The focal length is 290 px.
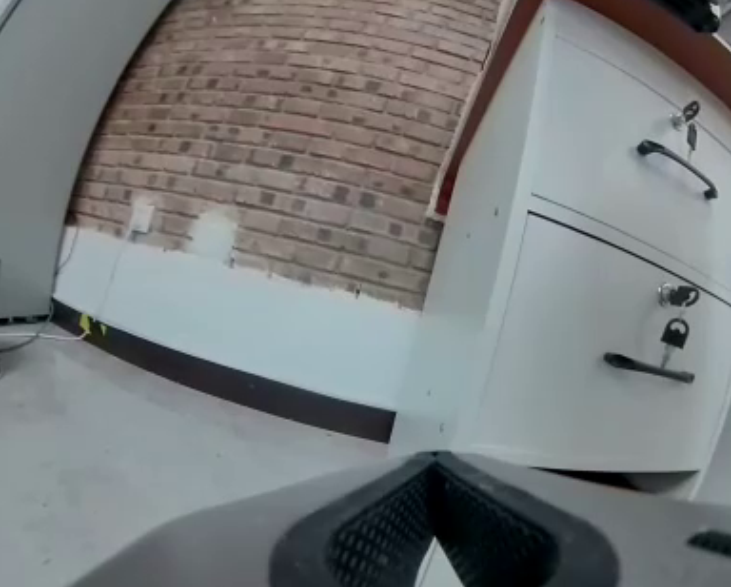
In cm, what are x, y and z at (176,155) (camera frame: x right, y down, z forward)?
(-62.0, -44.0, 83.7)

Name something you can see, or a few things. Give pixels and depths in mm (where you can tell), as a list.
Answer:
- white desk (610, 303): 169 mm
- grey tiled floor (98, 437)

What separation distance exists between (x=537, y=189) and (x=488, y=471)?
0.19m

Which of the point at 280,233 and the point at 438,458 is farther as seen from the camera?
the point at 280,233

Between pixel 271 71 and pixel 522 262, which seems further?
pixel 271 71

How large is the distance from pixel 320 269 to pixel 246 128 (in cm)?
50.0

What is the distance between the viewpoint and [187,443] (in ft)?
1.79

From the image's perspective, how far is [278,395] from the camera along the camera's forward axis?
71.9 centimetres

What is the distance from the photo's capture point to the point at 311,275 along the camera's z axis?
778 mm

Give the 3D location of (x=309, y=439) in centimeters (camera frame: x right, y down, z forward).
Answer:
(-14.5, 34.8, 65.4)

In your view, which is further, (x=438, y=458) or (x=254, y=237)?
(x=254, y=237)

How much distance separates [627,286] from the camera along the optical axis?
16.7cm

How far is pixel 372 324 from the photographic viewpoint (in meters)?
0.74

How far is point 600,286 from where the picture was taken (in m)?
0.17

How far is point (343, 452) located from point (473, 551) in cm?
63.4

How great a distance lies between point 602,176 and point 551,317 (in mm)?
124

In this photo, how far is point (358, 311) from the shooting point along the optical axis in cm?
74.9

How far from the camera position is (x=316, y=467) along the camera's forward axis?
0.56 meters
